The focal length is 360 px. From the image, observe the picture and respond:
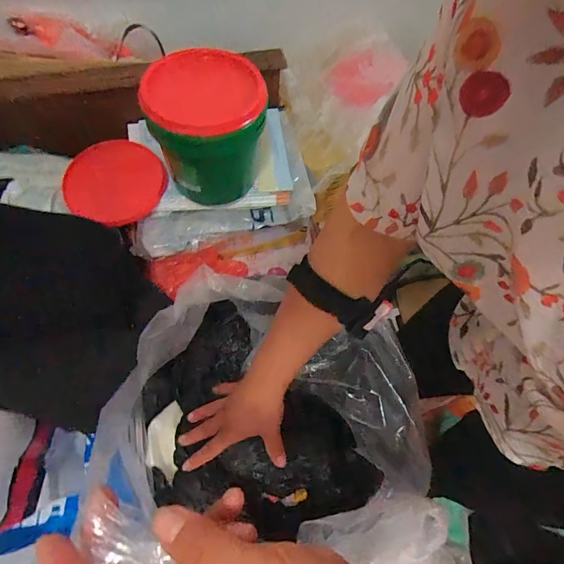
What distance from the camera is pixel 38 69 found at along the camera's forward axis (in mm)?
643

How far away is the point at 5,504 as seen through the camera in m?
0.46

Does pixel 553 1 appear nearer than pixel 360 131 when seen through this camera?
Yes

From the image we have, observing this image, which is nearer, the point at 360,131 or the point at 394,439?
the point at 394,439

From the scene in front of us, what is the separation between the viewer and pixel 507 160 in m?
0.22

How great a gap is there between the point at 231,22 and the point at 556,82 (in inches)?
41.80

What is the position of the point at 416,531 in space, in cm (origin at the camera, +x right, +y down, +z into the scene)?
(15.4, 28.6, 42.4)

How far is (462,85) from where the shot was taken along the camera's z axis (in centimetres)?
19.9

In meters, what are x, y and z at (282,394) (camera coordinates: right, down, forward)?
(0.000, 0.126, 0.407)

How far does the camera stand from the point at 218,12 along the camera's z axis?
91.3 centimetres

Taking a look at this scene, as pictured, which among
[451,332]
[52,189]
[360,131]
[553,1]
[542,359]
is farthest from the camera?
[360,131]

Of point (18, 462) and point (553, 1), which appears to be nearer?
point (553, 1)

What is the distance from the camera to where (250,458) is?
501mm

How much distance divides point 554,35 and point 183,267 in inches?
25.23

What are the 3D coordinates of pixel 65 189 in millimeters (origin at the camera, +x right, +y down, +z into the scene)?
(-412, -175, 686)

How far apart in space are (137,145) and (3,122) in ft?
0.90

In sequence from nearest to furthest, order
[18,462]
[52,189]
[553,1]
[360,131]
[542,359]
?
[553,1]
[542,359]
[18,462]
[52,189]
[360,131]

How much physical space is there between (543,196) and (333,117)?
0.66m

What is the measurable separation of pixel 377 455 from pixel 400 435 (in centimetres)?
3.7

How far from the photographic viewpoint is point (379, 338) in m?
0.48

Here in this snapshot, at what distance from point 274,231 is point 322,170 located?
181mm

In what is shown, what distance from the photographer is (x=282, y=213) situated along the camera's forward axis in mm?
715

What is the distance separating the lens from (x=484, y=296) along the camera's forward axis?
0.970 feet
